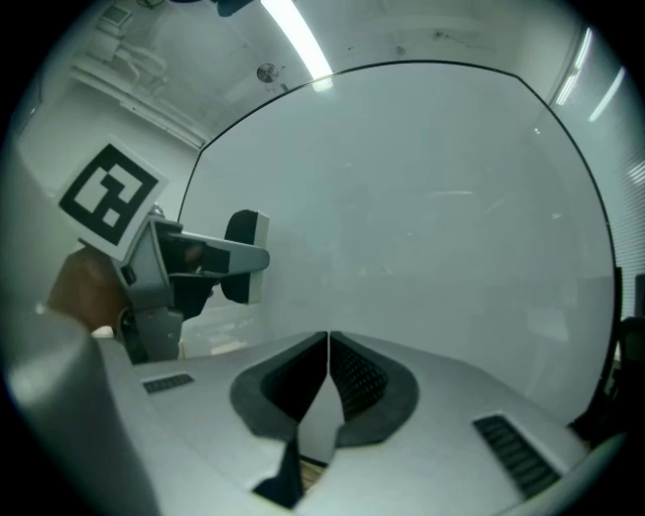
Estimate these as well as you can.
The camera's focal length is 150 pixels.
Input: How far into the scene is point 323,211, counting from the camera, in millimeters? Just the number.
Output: 197
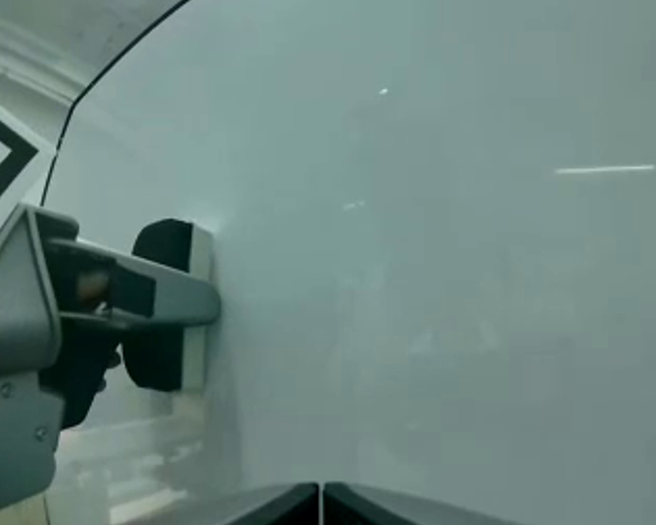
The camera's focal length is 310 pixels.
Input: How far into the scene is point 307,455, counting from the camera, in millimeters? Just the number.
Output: 140
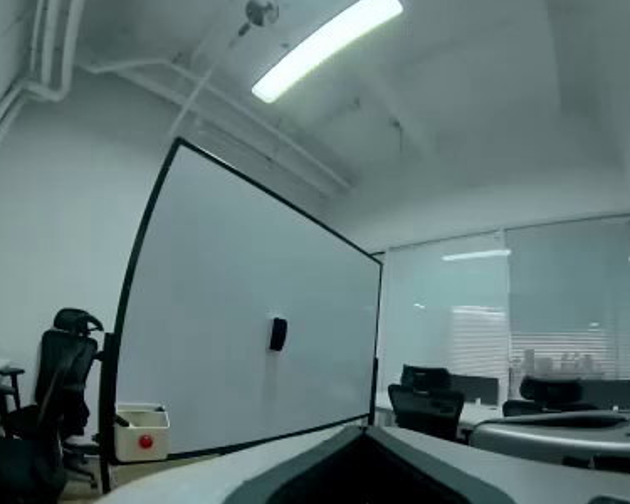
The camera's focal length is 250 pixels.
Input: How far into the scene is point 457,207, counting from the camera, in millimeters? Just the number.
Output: 2356
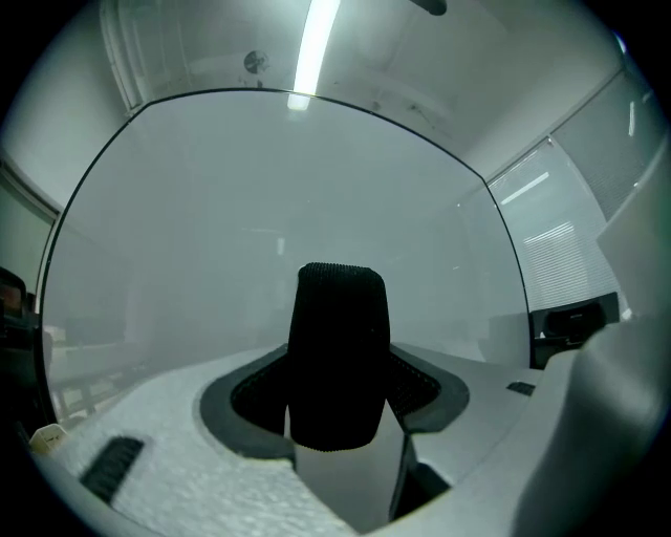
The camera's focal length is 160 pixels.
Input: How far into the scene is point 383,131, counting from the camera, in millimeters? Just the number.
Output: 276
